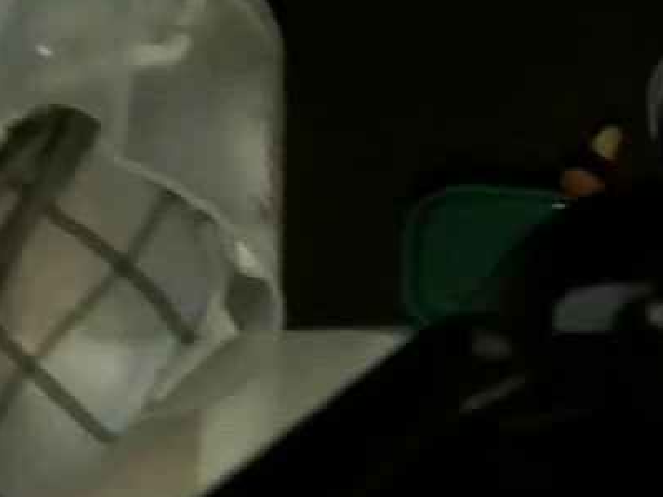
The camera's distance to the surface at column 372, row 270 is greater than its distance to the surface at column 201, row 166 by 7.6 in.
Along the camera's viewing axis, the surface at column 607, row 126 is 17.0 in out.
The range from the camera to the surface at column 27, row 313 is 14.2 in.
The surface at column 234, row 176 lies at roughly 13.0 in from the camera.
In camera coordinates, the surface at column 19, row 234 has a depth of 14.1 in.
The surface at column 27, row 313 and the surface at column 607, row 126 are 8.1 in apart.
The camera depth at the surface at column 159, row 264 is 14.0 in.
